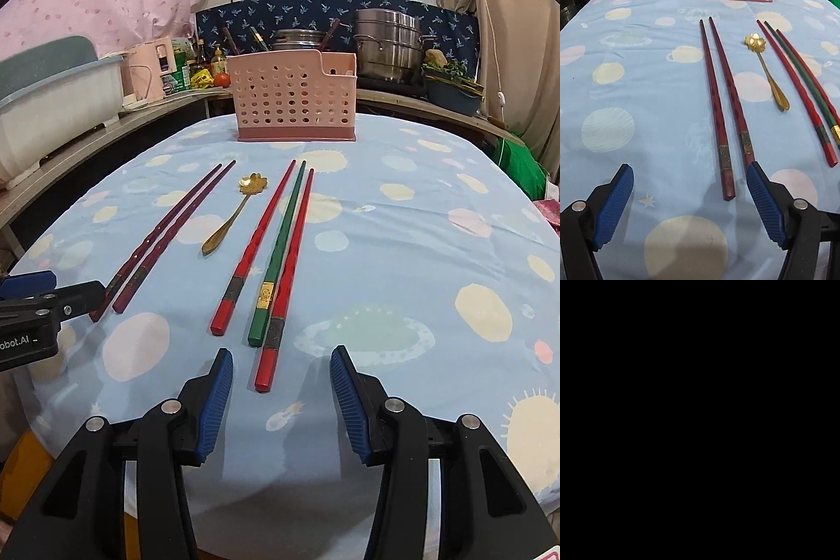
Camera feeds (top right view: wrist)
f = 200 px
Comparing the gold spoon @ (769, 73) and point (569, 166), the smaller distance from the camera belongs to point (569, 166).
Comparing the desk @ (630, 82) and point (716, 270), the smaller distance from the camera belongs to point (716, 270).
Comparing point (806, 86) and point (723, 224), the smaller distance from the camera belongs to point (723, 224).
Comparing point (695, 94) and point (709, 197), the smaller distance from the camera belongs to point (709, 197).
